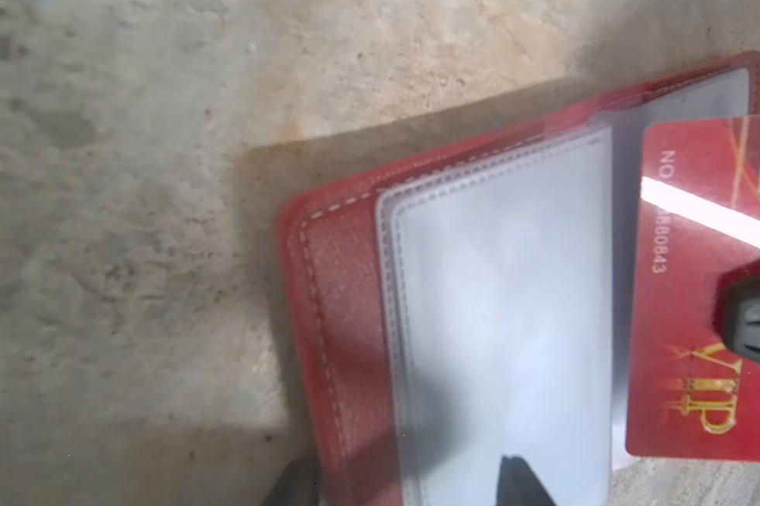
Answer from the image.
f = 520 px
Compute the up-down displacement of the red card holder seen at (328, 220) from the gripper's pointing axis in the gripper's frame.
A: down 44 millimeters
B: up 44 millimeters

B

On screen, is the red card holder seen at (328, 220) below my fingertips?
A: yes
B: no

B

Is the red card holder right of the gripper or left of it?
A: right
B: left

B

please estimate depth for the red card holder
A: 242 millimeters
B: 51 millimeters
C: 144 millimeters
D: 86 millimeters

D

